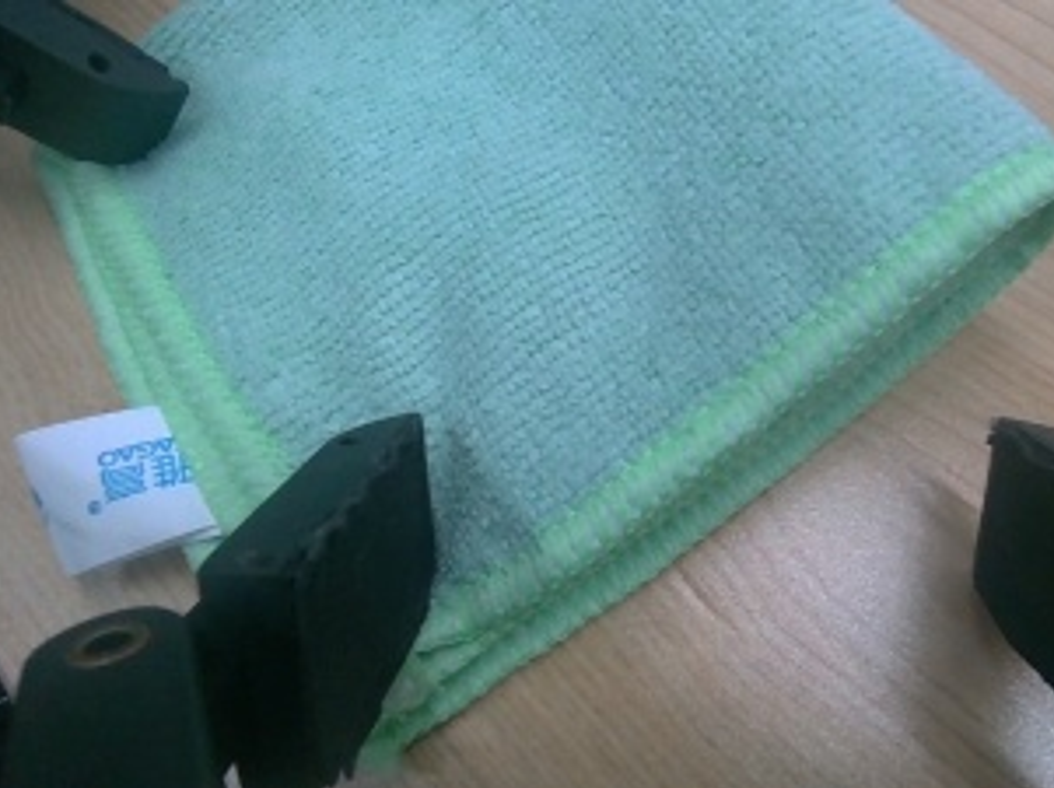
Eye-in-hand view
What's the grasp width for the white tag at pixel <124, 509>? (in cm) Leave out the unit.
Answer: 2.0
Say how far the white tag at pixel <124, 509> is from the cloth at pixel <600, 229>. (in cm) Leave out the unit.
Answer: 7.5
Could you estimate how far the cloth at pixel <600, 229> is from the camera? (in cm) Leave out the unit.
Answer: 10.5
